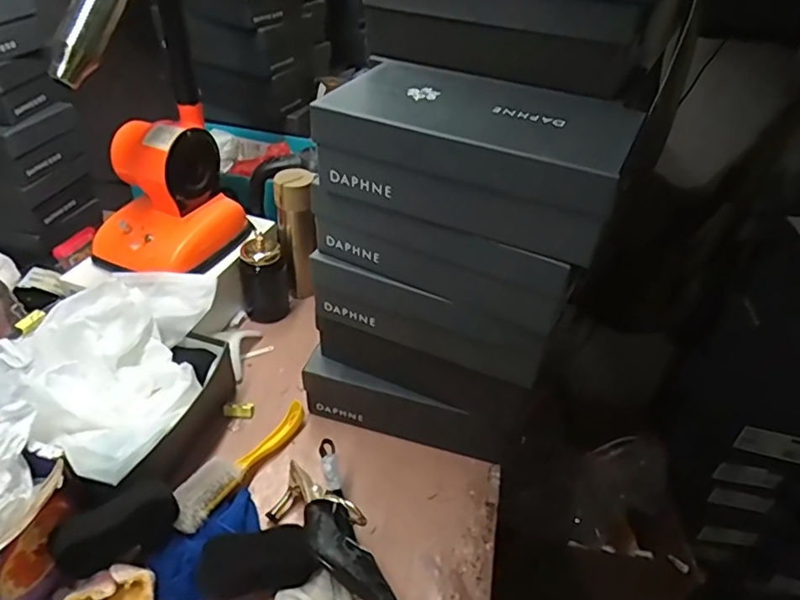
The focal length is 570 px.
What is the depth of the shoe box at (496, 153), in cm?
58.6
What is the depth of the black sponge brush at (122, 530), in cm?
63.7
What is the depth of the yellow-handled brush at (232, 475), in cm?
76.4
